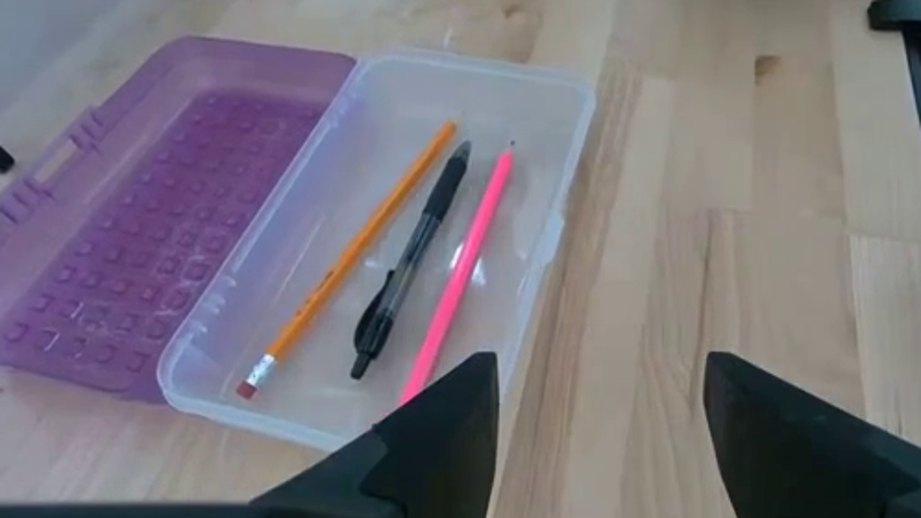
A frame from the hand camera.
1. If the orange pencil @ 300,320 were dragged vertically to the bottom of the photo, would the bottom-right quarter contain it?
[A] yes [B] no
[B]
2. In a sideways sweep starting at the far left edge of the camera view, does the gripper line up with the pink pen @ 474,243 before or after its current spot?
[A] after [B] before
[B]
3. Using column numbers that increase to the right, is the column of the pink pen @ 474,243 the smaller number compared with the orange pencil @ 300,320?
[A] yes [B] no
[B]
